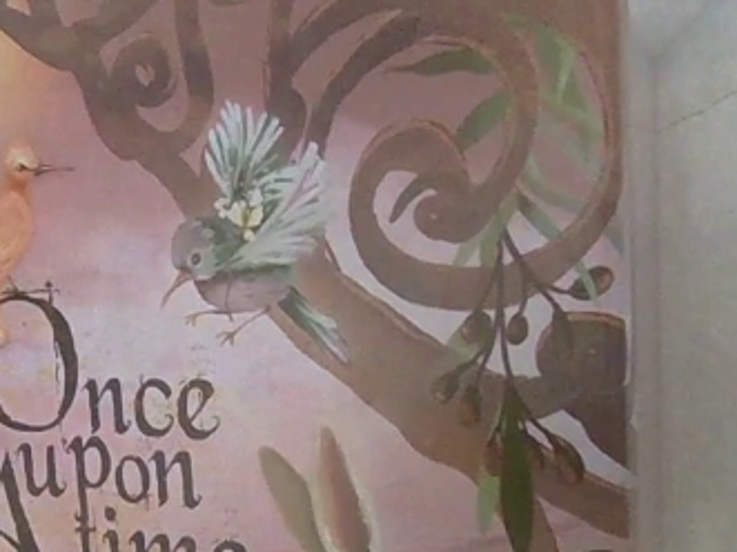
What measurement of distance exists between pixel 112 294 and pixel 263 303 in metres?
0.031

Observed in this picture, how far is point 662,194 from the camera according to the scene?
201mm

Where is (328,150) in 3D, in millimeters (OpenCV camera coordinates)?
(-6, -19, 138)

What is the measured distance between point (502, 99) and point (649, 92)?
8.8 centimetres

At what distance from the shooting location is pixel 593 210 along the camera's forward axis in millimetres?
122

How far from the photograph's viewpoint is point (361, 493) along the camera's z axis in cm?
13.7

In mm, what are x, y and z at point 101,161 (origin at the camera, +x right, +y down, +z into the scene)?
(-47, -20, 156)

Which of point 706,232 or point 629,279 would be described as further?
point 706,232

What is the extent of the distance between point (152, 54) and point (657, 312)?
12.3 cm

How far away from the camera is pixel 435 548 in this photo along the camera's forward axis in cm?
13.3

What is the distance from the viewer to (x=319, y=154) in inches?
5.46

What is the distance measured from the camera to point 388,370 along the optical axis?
135 mm

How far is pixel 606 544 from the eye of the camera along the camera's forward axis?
0.122 m

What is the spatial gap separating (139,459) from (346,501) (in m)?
0.041

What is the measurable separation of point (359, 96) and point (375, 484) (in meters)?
0.060

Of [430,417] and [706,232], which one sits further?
[706,232]

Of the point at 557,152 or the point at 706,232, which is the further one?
the point at 706,232

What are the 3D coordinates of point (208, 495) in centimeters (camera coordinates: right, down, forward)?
(-2.8, 3.8, 14.9)

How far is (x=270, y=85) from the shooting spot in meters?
0.142

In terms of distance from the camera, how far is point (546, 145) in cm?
12.5

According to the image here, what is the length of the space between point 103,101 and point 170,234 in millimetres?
27
